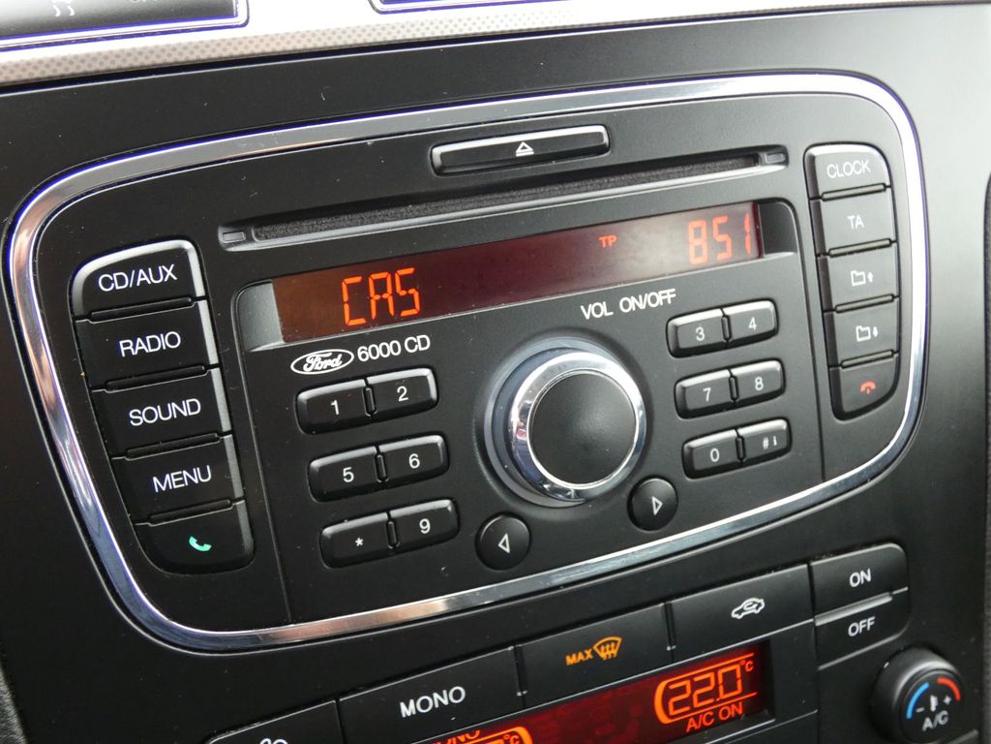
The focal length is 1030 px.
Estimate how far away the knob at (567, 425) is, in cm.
24.2
